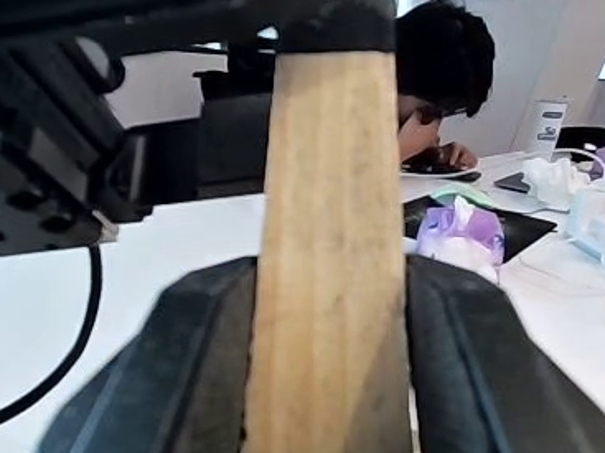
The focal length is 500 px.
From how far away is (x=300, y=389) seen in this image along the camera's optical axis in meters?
0.085

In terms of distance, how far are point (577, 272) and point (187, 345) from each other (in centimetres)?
69.2

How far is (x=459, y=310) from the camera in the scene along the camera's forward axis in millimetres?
71

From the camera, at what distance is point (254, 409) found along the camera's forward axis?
83 mm

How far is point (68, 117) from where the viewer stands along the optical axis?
5.84 inches

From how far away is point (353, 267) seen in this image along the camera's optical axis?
0.095 meters

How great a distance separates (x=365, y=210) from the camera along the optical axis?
0.332 feet

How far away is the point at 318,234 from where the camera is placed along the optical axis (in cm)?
9.9

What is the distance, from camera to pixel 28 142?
133 mm

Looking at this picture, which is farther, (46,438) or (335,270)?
(335,270)

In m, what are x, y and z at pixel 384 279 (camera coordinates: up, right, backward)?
(-0.010, 0.016, -0.093)

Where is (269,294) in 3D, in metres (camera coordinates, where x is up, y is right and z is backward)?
(-0.013, -0.006, -0.093)

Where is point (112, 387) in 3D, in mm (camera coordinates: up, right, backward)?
(-20, -23, -61)

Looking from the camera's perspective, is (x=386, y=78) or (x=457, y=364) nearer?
(x=457, y=364)

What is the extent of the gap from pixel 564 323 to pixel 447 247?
0.144 meters

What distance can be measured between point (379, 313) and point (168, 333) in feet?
0.129

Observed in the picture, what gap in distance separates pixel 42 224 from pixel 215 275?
0.278 feet

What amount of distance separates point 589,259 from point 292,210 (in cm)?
72.1

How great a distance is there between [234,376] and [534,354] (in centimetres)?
4.4

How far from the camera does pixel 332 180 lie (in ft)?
0.344

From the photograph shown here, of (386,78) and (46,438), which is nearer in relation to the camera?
(46,438)
